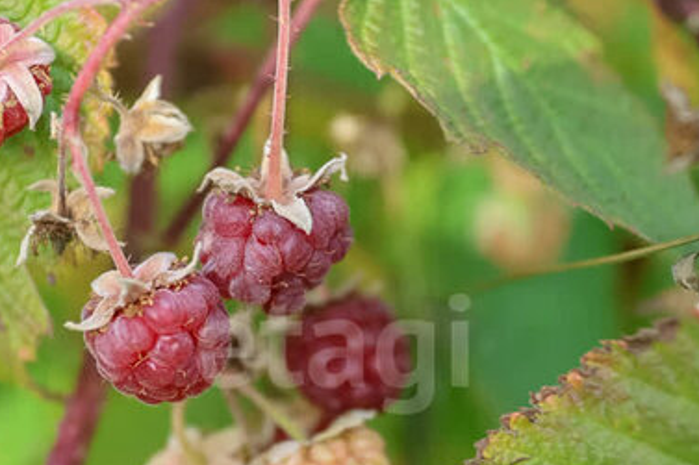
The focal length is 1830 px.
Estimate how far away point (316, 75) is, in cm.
31.0
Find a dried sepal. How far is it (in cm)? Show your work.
Location: (290, 191)
Edge pixels: (201, 186), (347, 178)
Size in pixels = sqrt((347 - 201)**2 + (186 - 178)**2) = 146 px
True size ~ 1.5 cm
Depth = focal length * true size / size in pixels = 1830 * 1.5 / 146 = 18.8 cm
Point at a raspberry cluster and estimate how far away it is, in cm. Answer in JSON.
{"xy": [190, 302], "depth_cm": 18.7}
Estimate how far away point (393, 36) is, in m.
0.209
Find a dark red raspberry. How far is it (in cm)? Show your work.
Location: (271, 249)
Edge pixels: (201, 254), (351, 241)
Size in pixels = sqrt((351 - 201)**2 + (254 - 241)**2) = 151 px
True size ~ 1.6 cm
Depth = focal length * true size / size in pixels = 1830 * 1.6 / 151 = 19.4 cm
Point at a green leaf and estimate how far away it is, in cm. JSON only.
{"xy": [512, 76], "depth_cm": 21.6}
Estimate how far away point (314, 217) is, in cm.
19.4
